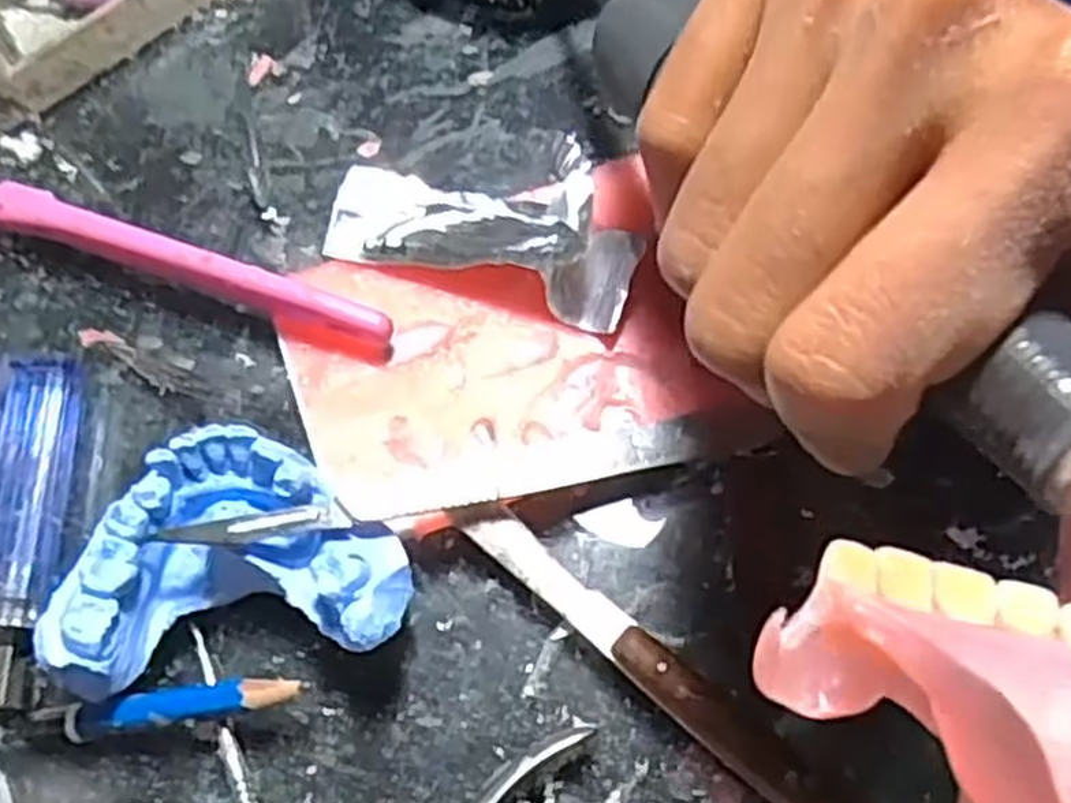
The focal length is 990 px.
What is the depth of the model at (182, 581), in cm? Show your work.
Opposite edges: (33, 633), (412, 569)
True size: about 8.1 cm
Apparent size = sqrt((412 - 33)^2 + (633 - 569)^2) = 384 px
Depth = focal length * true size / apparent size = 990 * 8.1 / 384 = 20.9 cm
